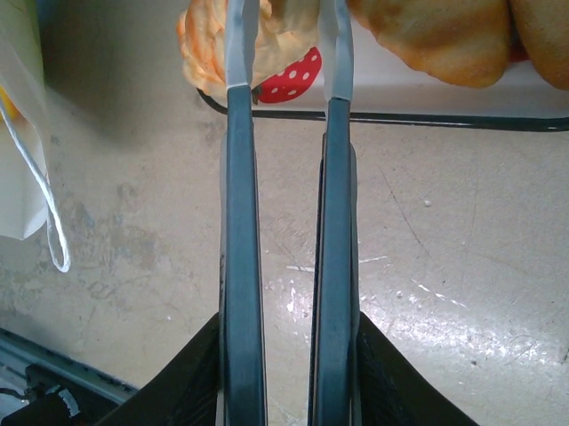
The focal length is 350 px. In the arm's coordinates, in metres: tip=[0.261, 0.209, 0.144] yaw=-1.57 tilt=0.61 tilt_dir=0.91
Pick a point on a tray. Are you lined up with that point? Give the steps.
Tray: at (394, 93)
Where the gripper would land if lowered straight down: (290, 329)
Error right in the picture: about -0.004 m
Error up in the picture: about 0.087 m
Picture right, in the arm's axes = (cos(yaw), sin(yaw)) = (cos(-1.57), sin(-1.57)) = (0.001, -1.000)
Picture up, in the arm's axes = (-sin(yaw), cos(yaw)) = (1.000, 0.001)
Move = error right * picture right + error up * picture up = -0.004 * (0.001, -1.000) + 0.087 * (1.000, 0.001) = (0.087, 0.004) m
Goal = tip + move = (0.261, 0.209) + (0.087, 0.004) = (0.348, 0.213) m
Distance to move = sqrt(0.087^2 + 0.004^2) = 0.087 m
Lined up (within 0.02 m)? 0.087 >= 0.02, so no
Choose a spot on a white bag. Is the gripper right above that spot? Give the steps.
White bag: at (27, 197)
Where the gripper would land if lowered straight down: (290, 329)
Error right in the picture: about -0.267 m
Error up in the picture: about 0.025 m
Picture right, in the arm's axes = (cos(yaw), sin(yaw)) = (cos(-1.57), sin(-1.57)) = (0.001, -1.000)
Picture up, in the arm's axes = (-sin(yaw), cos(yaw)) = (1.000, 0.001)
Move = error right * picture right + error up * picture up = -0.267 * (0.001, -1.000) + 0.025 * (1.000, 0.001) = (0.025, 0.267) m
Goal = tip + move = (0.261, 0.209) + (0.025, 0.267) = (0.286, 0.476) m
Distance to move = sqrt(0.025^2 + 0.267^2) = 0.268 m
Lined up (within 0.02 m)? 0.268 >= 0.02, so no
